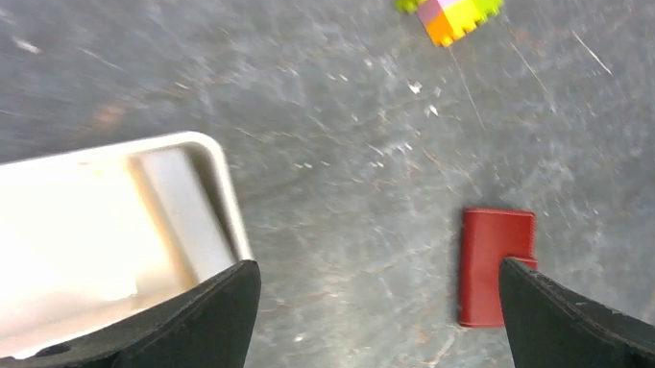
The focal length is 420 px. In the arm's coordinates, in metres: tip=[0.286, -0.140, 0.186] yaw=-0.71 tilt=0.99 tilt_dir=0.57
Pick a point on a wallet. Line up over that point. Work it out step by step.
Wallet: pixel (497, 230)
Going straight down, the gripper lands at: (284, 253)
Gap right in the picture ~ 0.183 m
Gap up in the picture ~ 0.017 m
Picture right, in the arm's axes = (cos(yaw), sin(yaw)) = (cos(-0.71), sin(-0.71)) = (0.758, -0.652)
Picture up, in the arm's axes = (-sin(yaw), cos(yaw)) = (0.652, 0.758)
Move = gap right * picture right + gap up * picture up = 0.183 * (0.758, -0.652) + 0.017 * (0.652, 0.758) = (0.150, -0.106) m
Target = tip + move = (0.286, -0.140) + (0.150, -0.106) = (0.436, -0.246) m
Length of the move = sqrt(0.150**2 + (-0.106)**2) = 0.184 m
Lined up already (within 0.02 m)? 0.184 >= 0.02, so no
